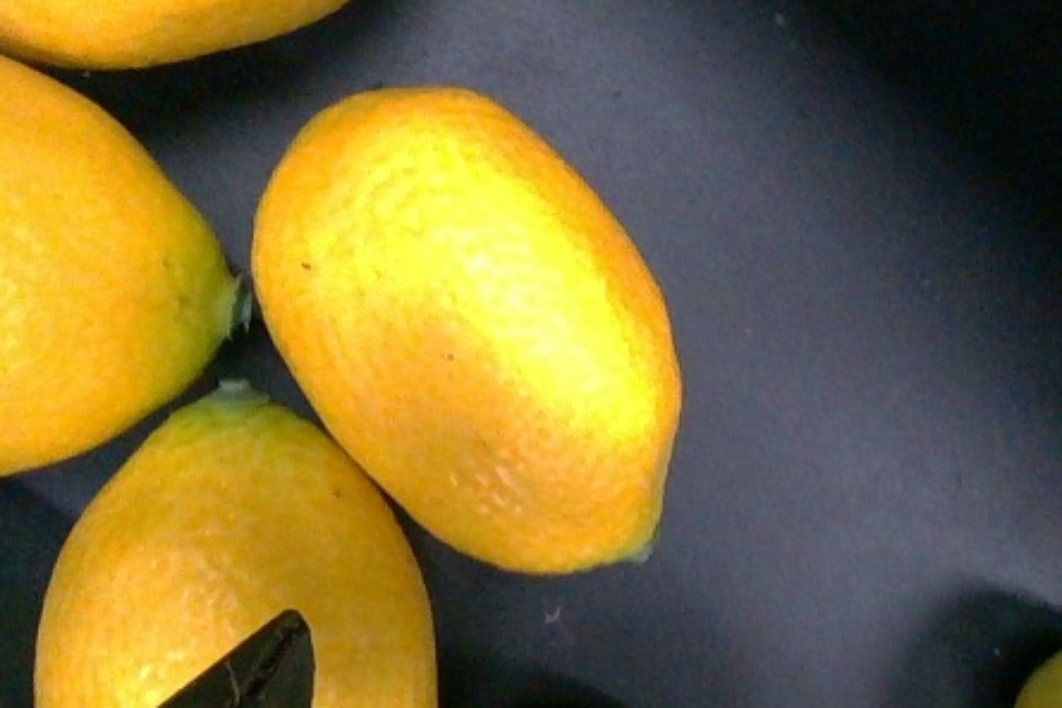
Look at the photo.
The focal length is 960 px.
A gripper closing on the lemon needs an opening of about 50 millimeters.
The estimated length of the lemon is 76 millimeters.
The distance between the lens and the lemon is 123 millimeters.
